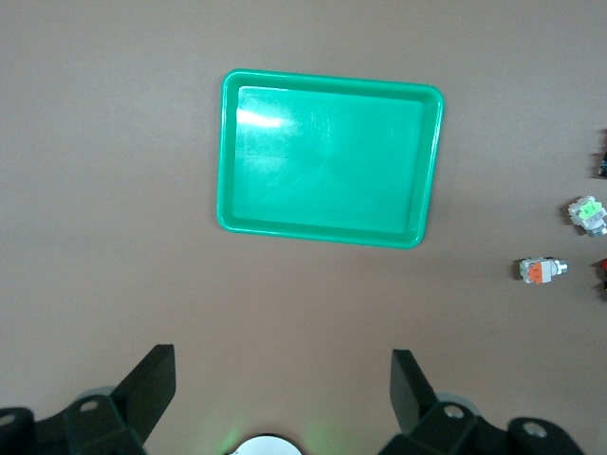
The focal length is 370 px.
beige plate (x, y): Not found.
the spot at (498, 126) observed depth: 57 cm.
green tray position in the image: (327, 156)
the spot at (448, 287) depth: 64 cm.
the spot at (232, 298) / the green-block switch at (588, 211) distance: 60 cm.
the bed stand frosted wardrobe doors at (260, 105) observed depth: Not in this picture.
